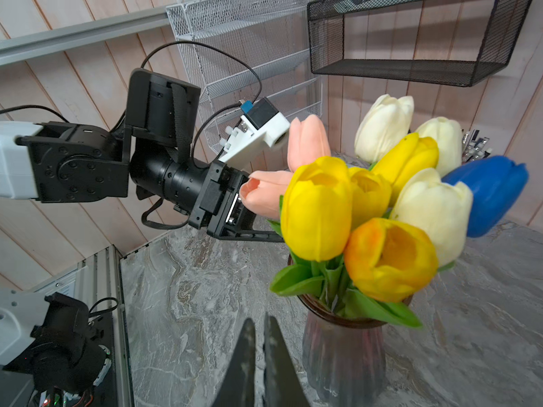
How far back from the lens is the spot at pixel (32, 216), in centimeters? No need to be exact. 49 cm
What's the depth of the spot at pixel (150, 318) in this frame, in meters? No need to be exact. 0.44 m
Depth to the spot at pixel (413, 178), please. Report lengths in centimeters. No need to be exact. 12 cm
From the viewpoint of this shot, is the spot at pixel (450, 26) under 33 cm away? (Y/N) N
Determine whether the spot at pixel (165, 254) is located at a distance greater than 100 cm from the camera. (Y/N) N
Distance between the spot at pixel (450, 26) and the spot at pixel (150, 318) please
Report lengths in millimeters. 779 mm
